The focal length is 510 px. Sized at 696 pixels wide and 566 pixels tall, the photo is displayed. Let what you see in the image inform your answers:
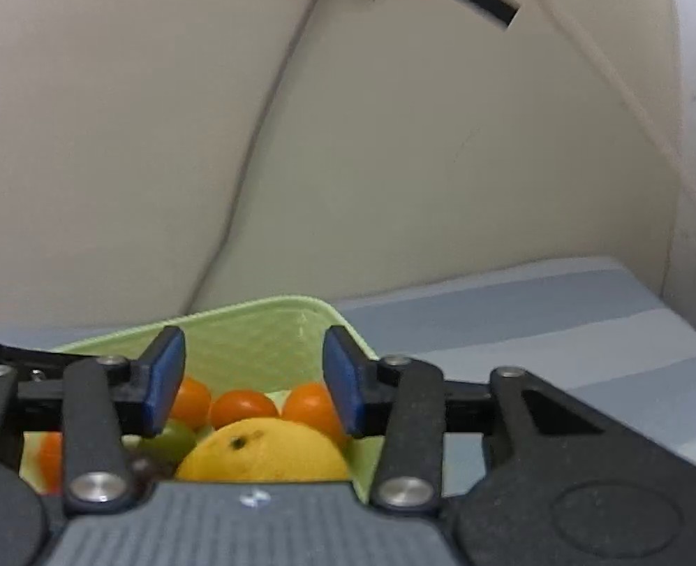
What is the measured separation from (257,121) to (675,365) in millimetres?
309

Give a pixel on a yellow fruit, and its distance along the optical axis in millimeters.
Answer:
(264,455), 166 millimeters

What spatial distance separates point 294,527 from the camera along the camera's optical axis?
0.052m

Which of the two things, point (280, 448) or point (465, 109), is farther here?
point (465, 109)

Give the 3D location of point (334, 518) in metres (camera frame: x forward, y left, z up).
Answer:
(0.054, 0.001, -0.026)

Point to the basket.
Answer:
(264, 332)

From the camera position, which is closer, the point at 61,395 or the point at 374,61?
the point at 61,395

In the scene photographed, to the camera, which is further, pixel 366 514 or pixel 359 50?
pixel 359 50

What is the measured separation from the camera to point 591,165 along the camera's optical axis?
36.5cm

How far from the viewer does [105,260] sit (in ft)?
1.249

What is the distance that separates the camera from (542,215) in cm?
38.2

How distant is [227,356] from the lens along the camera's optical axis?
0.919 feet

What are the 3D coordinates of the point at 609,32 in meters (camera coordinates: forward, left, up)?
(0.319, -0.204, 0.173)

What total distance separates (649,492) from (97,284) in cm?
41.3

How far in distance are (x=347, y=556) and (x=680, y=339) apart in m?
0.303

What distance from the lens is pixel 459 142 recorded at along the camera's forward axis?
35.2cm

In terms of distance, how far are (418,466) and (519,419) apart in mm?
21

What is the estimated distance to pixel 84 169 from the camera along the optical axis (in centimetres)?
34.5

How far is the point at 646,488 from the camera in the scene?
5.7 cm
